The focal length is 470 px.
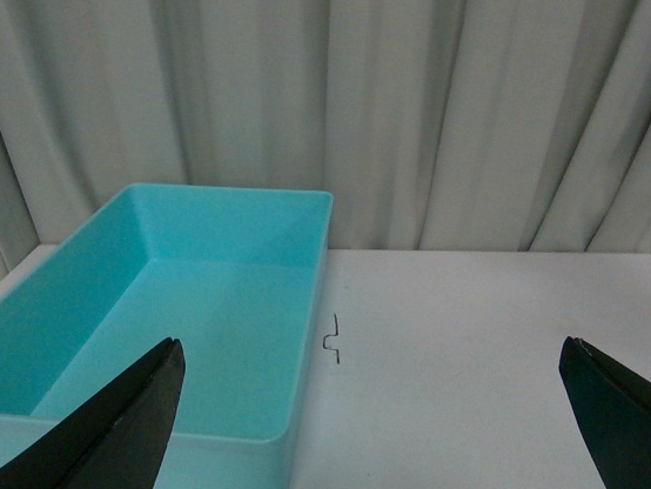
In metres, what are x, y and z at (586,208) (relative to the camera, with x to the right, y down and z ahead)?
(0.327, -0.045, 0.585)

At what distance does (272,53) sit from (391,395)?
353mm

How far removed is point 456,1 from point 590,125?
204 mm

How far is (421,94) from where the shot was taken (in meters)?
0.497

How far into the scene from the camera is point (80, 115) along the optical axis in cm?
52.9

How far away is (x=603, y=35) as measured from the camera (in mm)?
479

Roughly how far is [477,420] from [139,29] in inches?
18.94

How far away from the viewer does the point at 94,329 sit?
1.577ft

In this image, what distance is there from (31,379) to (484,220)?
0.512 meters

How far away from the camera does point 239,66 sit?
48.2 centimetres

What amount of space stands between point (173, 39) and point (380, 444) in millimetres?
435

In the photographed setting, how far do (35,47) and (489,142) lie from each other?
1.622ft

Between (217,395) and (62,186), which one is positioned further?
(62,186)

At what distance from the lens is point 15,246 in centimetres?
58.1

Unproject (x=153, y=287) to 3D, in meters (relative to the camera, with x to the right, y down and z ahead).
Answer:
(-0.200, 0.050, 0.543)

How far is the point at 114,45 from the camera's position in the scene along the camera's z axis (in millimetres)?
467

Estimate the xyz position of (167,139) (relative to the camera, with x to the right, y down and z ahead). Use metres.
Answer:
(-0.178, -0.118, 0.525)

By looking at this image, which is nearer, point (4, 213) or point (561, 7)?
point (561, 7)

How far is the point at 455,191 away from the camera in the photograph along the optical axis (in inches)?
22.07

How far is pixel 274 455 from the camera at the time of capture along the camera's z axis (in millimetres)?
273
